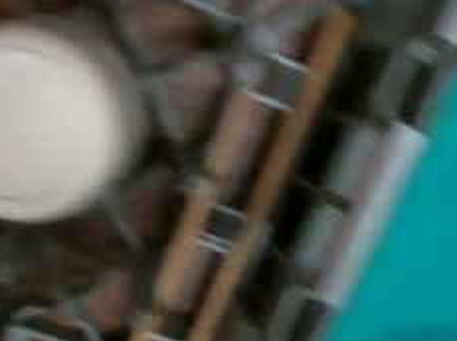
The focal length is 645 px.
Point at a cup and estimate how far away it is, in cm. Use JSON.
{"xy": [26, 119], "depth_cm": 18.3}
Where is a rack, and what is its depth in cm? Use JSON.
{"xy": [444, 24], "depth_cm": 20.5}
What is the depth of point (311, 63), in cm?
28.5
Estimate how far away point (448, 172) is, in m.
0.32
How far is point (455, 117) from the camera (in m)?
0.31
